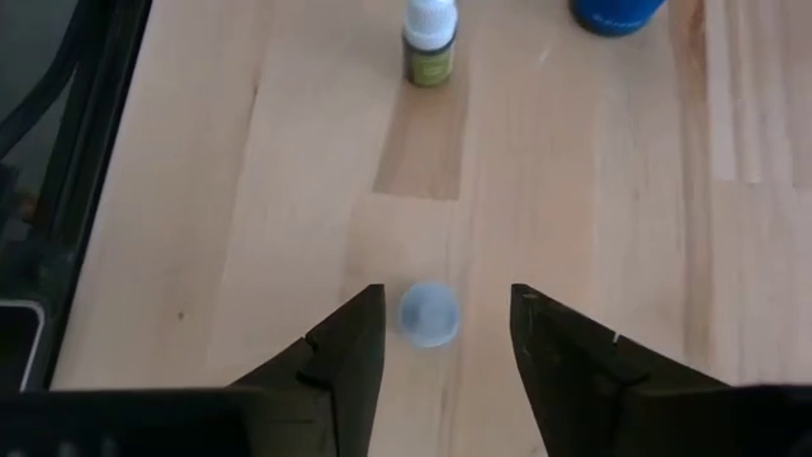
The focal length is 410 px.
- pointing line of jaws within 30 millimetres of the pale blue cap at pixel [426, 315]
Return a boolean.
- true
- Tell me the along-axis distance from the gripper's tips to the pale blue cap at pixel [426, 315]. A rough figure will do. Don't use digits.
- twenty-one millimetres
